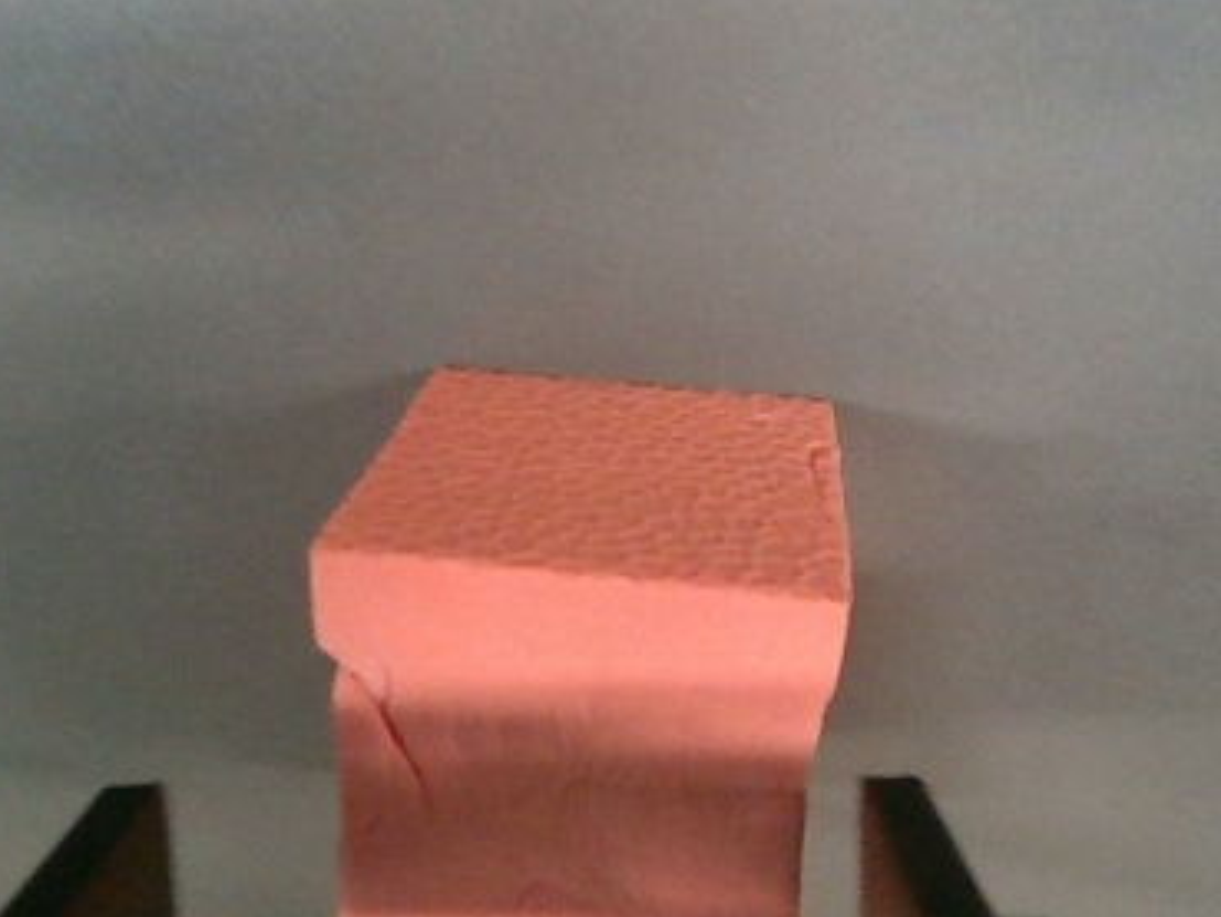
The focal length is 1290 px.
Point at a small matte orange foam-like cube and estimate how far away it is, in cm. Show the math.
Location: (580, 584)
Edges: (339, 673), (819, 726)
Size in pixels = √((819 − 339)² + (726 − 673)²) = 483 px
True size ≈ 5.4 cm
Distance from the camera = focal length × true size / size in pixels = 1290 × 5.4 / 483 = 14.4 cm
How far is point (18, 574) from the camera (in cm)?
21.6
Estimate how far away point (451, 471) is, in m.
0.161
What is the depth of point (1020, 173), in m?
0.174
